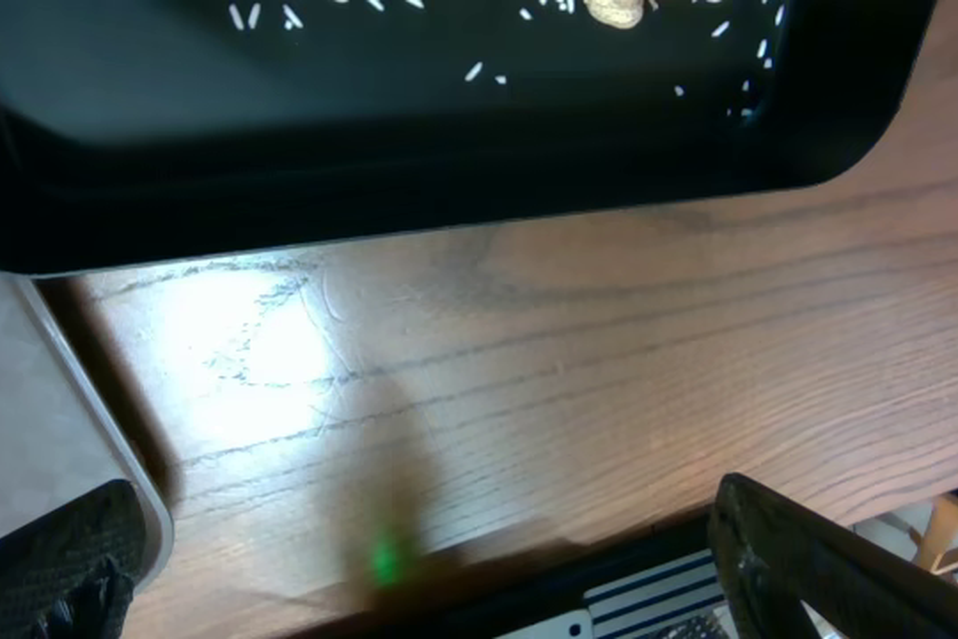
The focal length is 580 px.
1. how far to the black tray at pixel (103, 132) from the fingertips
14.8 cm
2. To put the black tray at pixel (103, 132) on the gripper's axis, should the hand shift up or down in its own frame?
up
